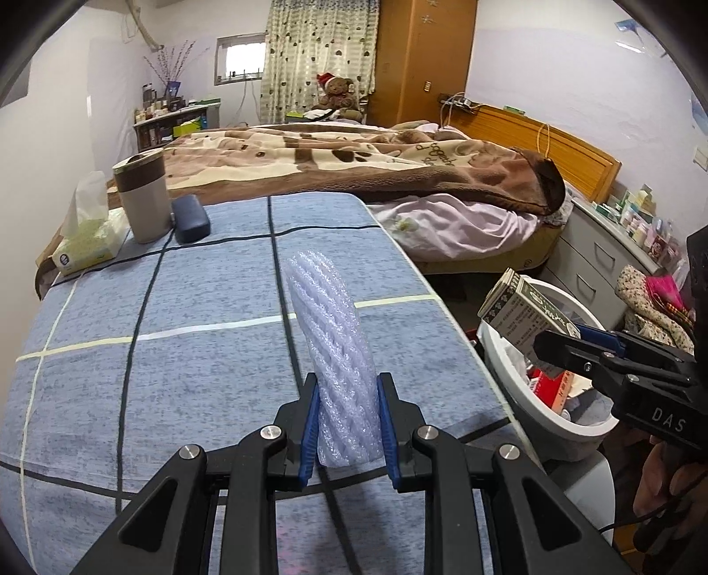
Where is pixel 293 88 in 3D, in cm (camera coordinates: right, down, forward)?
(-53.5, -205.5, 185.4)

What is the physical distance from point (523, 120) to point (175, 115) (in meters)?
2.604

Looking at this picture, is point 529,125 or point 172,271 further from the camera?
point 529,125

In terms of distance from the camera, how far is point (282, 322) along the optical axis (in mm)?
247

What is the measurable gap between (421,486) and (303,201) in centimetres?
44.9

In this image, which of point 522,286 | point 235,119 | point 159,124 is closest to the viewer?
point 522,286

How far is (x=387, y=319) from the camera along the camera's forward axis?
260mm

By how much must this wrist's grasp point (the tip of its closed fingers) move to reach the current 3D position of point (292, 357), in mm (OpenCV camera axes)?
(-48, 4, 91)

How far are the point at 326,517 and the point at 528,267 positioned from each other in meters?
1.033

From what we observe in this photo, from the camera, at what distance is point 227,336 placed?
228 millimetres

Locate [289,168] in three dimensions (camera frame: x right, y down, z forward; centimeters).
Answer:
(-18.2, -41.6, 70.9)

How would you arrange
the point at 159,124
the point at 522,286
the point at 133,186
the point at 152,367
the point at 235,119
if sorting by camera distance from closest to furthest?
1. the point at 522,286
2. the point at 152,367
3. the point at 133,186
4. the point at 159,124
5. the point at 235,119

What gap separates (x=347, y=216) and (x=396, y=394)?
35.7 centimetres

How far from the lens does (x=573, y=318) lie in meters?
0.316

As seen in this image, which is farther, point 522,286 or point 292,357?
point 292,357

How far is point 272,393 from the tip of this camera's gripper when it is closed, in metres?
0.094

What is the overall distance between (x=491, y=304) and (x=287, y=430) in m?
0.134

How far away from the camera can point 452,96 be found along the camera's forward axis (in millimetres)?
1456

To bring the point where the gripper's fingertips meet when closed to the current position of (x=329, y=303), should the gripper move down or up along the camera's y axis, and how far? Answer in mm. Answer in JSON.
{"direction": "up", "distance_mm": 38}

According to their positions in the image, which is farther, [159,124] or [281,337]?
[159,124]

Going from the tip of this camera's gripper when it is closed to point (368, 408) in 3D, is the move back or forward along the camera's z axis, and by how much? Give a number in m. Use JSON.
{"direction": "back", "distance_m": 0.030}

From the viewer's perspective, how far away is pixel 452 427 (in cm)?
18.6

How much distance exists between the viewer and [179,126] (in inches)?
59.60

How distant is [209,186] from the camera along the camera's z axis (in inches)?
23.49

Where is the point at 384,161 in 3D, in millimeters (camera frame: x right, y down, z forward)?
(118, -529, 858)

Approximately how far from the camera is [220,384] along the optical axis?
0.195 meters

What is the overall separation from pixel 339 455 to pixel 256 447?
4.4 centimetres
